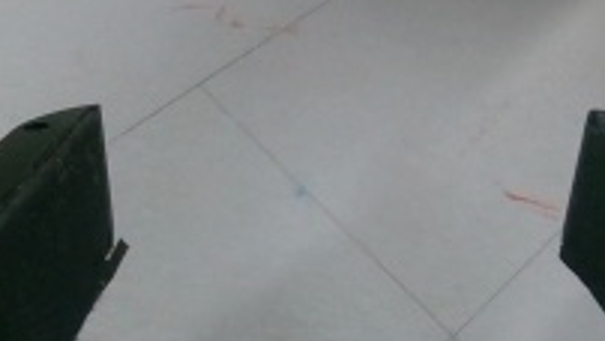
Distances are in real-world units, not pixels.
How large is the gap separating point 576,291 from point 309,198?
66mm

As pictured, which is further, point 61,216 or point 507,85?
point 507,85

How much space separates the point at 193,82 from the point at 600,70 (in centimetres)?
11.5

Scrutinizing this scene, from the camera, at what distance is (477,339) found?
0.142 metres

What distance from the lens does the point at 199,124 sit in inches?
6.71

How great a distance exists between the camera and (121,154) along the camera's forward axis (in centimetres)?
16.5

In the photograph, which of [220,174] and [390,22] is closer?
[220,174]

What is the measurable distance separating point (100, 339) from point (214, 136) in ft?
0.192

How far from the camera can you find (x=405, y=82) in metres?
0.181

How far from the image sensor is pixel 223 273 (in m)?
0.149

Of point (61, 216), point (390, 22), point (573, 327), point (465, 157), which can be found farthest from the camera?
point (390, 22)

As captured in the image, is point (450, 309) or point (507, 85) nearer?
point (450, 309)

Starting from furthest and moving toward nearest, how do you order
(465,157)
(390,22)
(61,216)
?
(390,22) > (465,157) > (61,216)

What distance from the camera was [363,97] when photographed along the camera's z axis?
0.177 m

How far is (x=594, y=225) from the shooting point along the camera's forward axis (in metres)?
0.098

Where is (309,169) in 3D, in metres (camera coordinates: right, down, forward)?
(0.002, 0.000, 0.165)

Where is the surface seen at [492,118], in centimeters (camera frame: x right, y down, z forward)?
(5.1, -1.4, 17.6)

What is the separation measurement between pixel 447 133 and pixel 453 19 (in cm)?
4.1

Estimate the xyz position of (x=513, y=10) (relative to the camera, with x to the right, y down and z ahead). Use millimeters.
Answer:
(63, -48, 197)

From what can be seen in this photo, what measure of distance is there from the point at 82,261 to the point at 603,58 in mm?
159

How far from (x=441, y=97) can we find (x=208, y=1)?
0.073 meters

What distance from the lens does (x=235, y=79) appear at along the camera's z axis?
179 mm

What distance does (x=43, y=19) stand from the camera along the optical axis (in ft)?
0.613
